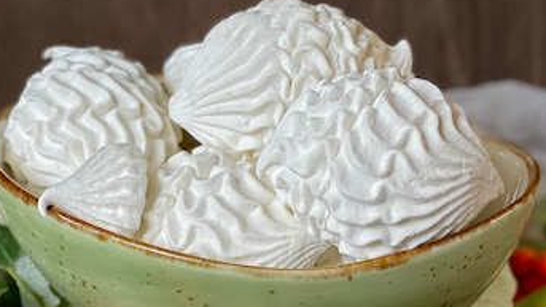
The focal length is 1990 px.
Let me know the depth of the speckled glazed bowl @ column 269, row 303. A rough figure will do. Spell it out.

seventy-four centimetres

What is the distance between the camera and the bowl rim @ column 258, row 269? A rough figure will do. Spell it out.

seventy-four centimetres

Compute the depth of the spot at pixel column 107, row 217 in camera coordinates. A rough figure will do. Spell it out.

seventy-five centimetres

